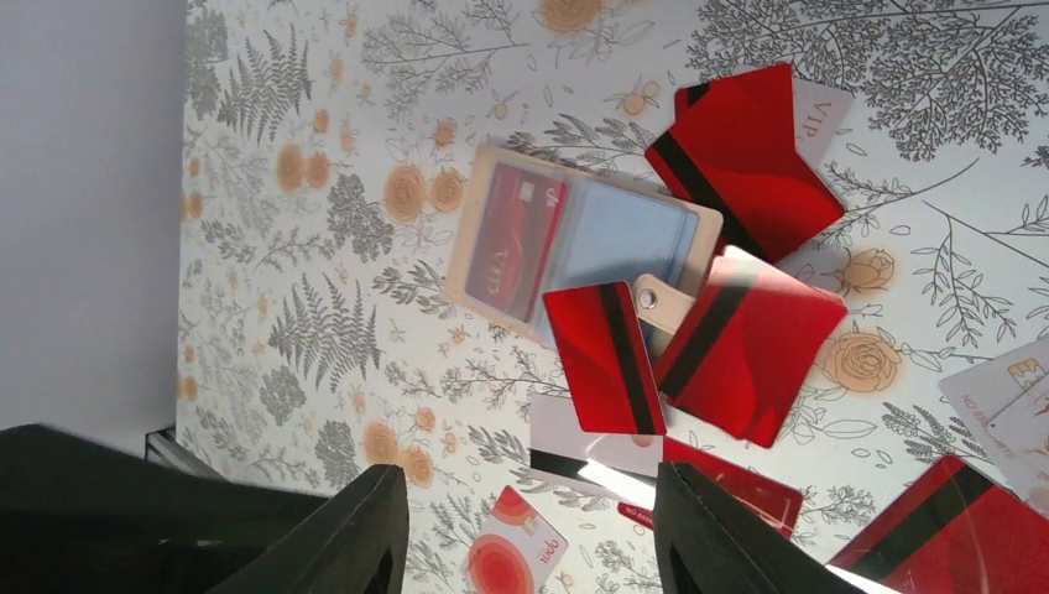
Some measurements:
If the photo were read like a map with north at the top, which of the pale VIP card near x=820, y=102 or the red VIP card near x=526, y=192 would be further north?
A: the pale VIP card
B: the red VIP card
A
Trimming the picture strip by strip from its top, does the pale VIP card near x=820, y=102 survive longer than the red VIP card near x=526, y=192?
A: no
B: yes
A
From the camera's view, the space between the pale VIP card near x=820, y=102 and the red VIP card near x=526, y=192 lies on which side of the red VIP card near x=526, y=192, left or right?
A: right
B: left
A
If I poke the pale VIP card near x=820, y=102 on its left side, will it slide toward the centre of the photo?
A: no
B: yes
A
